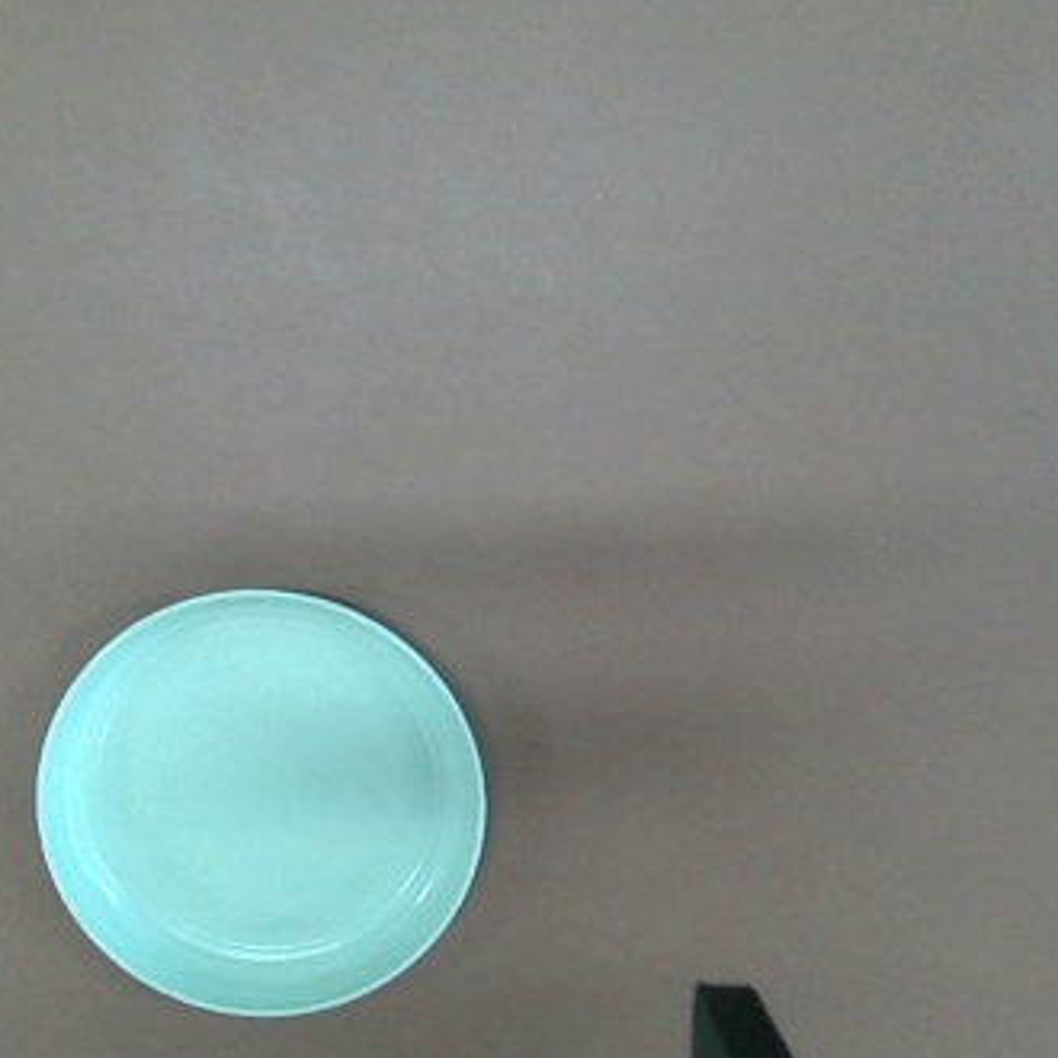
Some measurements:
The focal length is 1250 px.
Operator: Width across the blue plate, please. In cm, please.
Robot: approximately 19.7cm
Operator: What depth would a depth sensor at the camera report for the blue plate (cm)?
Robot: approximately 57.0cm
